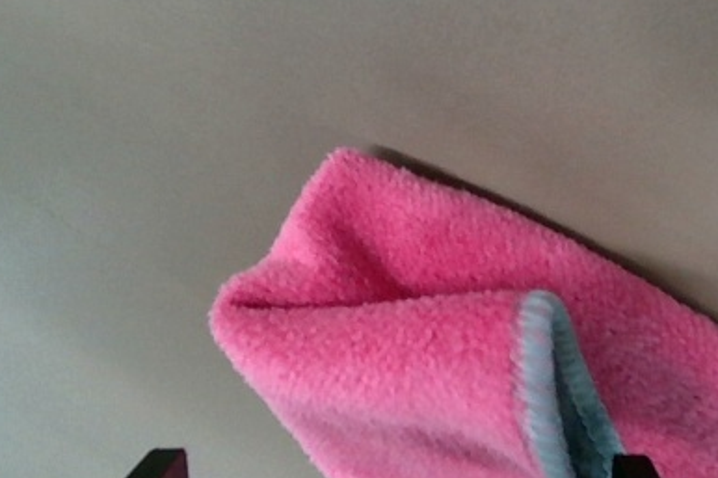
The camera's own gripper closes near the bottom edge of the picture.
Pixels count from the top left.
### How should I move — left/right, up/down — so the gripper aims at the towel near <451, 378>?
Right 10mm; up 32mm.

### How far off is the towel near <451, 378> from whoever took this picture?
130mm.

